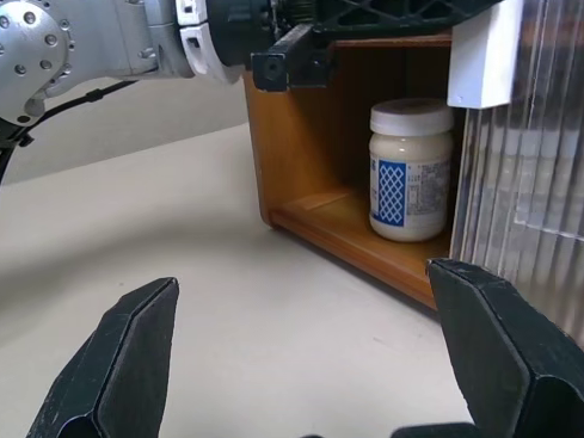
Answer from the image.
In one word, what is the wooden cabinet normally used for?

Storage

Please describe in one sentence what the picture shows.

The picture shows part of a robotic arm beside an open wooden cabinet that holds a white-lidded jar, with dark gripper fingers in the foreground above a pale surface.

What depth does the camera see the white bottle located at 412,168 at?

0.284 m

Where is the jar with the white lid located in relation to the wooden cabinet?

The jar is inside the wooden cabinet.

How wide is the white bottle located at 412,168, so I know how far to open the claw?

0.048 m

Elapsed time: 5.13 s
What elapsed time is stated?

5.13 seconds

how big is the white bottle located at 412,168 lengthwise

0.092 m

